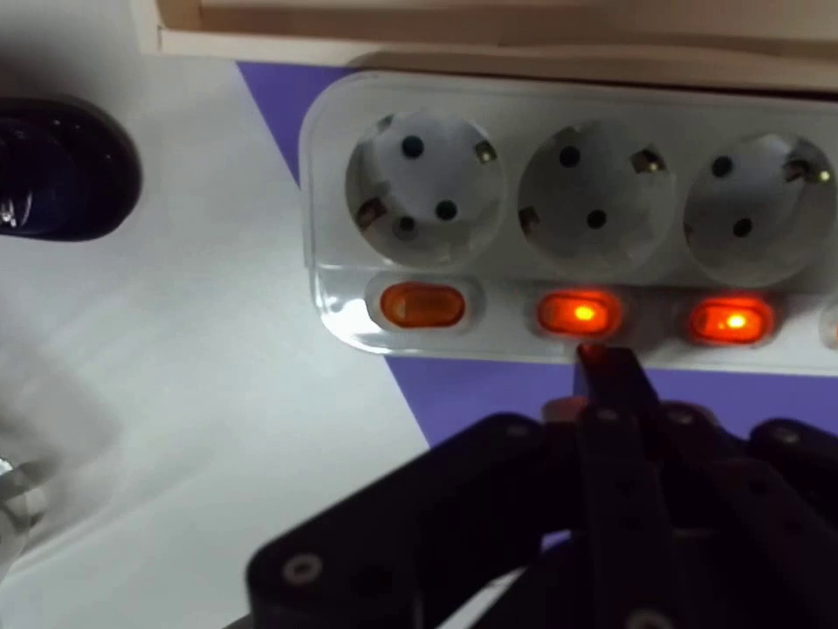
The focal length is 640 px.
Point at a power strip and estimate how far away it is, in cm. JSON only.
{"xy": [503, 193], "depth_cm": 16.3}
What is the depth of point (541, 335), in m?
0.17
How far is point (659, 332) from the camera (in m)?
0.18
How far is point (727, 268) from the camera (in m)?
0.17
